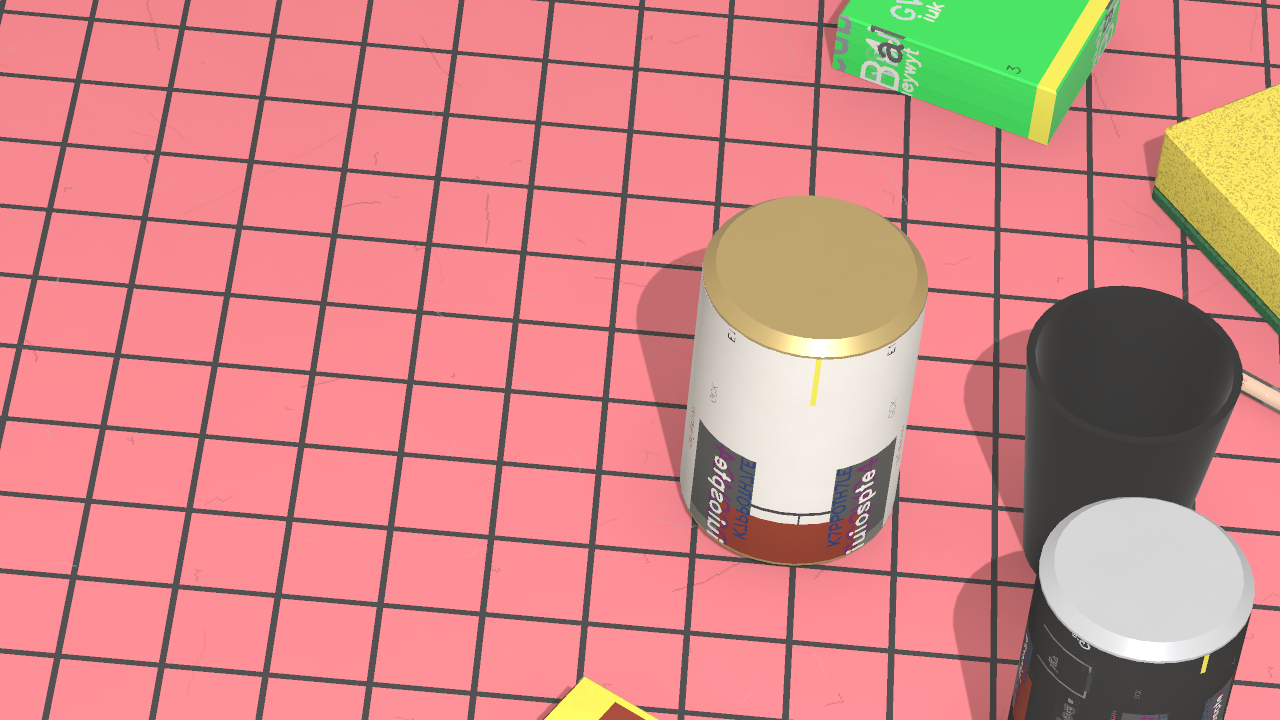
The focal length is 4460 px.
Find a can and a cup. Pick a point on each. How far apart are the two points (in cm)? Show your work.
Can: pixel (801, 378), depth ≈ 143.6 cm
Cup: pixel (1124, 389), depth ≈ 150.4 cm
Offset across the image ≈ 11.2 cm
Depth offset = 150.4 − 143.6 = 6.8 cm
Straight-line distance = √(offset across the image² + depth offset²) = √(11.2² + 6.8²) = 13.1 cm
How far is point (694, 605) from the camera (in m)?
1.492
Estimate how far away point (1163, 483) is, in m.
1.451
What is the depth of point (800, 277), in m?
1.447
